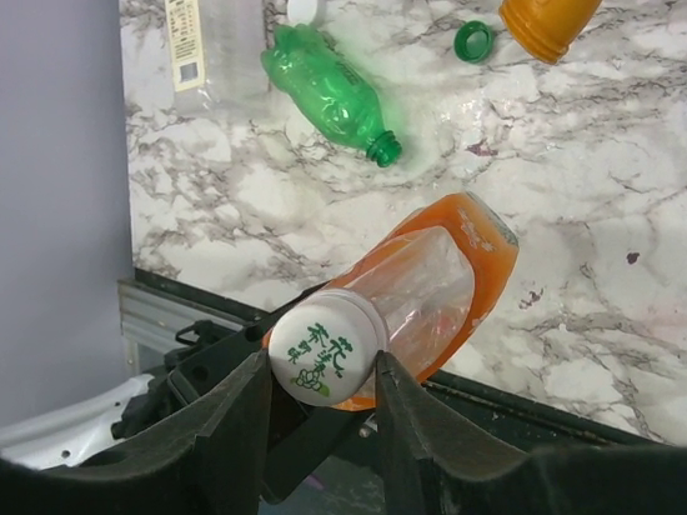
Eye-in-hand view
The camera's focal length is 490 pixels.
Prompt: Is the left half of the image free of the dark green cap seen at [476, 40]?
Response: yes

Prompt: Plotting raw top-origin pixel (x, y) centers on a standard y-up chart, which point sits nearer the chart's top, the slim green bottle seen at [332, 89] or the white bottle cap seen at [327, 350]?
Response: the white bottle cap

Prompt: Of the two ends of the x-interval covering the dark green cap seen at [476, 40] and the slim green bottle seen at [332, 89], which, left or right, is set by the dark green cap seen at [476, 40]?
Response: right

Prompt: First claim: the white bottle cap seen at [327, 350] is not nearer the camera than the dark green cap seen at [476, 40]. Second claim: the dark green cap seen at [476, 40] is not nearer the camera than the white bottle cap seen at [327, 350]. Which is accurate, the first claim or the second claim?
Response: the second claim

Prompt: Poking the white bottle cap seen at [327, 350] so it drifts toward the wide orange bottle seen at [436, 298]: left or right side, as the camera sees it?
Response: left

Prompt: If the wide orange bottle seen at [436, 298] stays put and the slim green bottle seen at [332, 89] is nudged so they separate, which way is the slim green bottle seen at [332, 89] nudged, right or left, as the camera sees it?
Response: left

